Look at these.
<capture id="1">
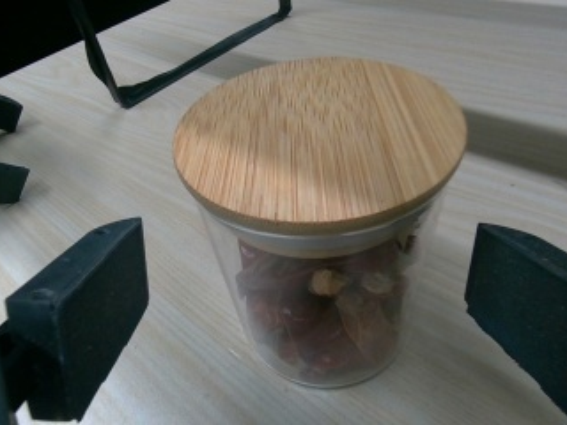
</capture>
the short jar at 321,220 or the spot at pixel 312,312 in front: the short jar at 321,220
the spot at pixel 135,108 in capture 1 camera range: 284 millimetres
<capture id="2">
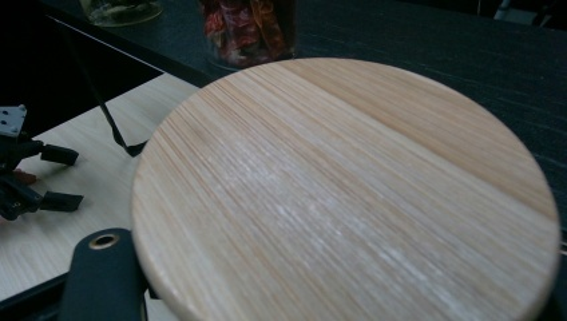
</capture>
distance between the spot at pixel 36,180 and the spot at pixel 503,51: 555 millimetres
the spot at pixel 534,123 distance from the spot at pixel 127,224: 395 millimetres
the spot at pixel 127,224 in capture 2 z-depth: 358 millimetres
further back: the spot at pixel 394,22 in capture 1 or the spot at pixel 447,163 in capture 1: the spot at pixel 394,22 in capture 1
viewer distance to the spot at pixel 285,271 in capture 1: 87 millimetres
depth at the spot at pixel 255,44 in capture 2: 170 millimetres
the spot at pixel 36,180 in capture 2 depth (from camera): 411 millimetres
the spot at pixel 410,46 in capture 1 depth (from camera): 305 millimetres
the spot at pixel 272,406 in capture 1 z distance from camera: 129 millimetres
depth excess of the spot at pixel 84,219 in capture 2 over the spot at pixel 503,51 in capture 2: 168 millimetres
